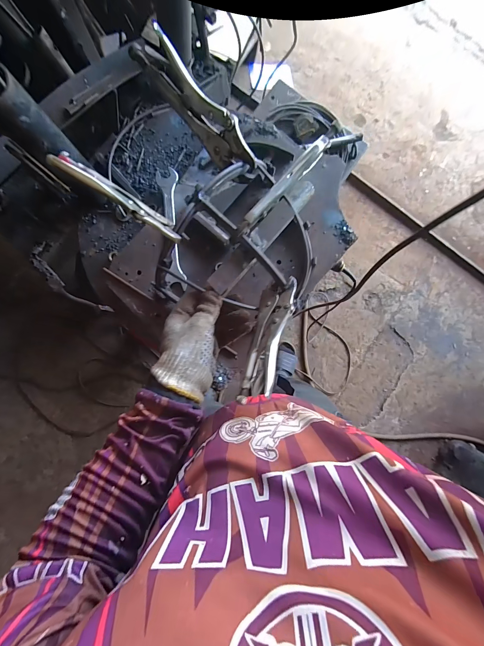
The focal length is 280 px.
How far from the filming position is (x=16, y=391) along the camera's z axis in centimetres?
129.6

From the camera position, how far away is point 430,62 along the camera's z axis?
1.595m

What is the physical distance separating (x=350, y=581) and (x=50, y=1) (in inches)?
30.48

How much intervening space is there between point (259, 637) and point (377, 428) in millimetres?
1346

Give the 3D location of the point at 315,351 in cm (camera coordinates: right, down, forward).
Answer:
(34.2, 13.3, 130.6)

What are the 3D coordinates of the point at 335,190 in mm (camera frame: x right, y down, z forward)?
(157, -223, 470)

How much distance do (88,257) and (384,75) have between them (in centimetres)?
188.9

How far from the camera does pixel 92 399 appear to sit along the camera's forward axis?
1.315 metres

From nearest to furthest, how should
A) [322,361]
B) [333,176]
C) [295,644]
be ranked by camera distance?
[295,644], [333,176], [322,361]

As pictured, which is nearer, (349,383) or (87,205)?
(87,205)

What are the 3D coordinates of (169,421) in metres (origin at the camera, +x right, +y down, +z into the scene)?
(-0.080, 0.108, 0.306)

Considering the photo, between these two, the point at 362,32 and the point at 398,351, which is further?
the point at 362,32

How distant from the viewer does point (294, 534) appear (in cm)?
21.0

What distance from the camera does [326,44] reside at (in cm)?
152.8

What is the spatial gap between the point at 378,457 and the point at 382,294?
1.252m

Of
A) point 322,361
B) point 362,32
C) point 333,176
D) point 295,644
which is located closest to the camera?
point 295,644

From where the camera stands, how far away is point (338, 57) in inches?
60.57

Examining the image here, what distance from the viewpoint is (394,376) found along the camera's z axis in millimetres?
1322

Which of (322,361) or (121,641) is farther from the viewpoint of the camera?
(322,361)

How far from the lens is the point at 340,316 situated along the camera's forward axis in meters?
1.322

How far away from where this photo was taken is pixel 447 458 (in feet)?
4.225

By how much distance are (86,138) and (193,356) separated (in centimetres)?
49.6

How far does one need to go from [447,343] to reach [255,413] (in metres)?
1.381
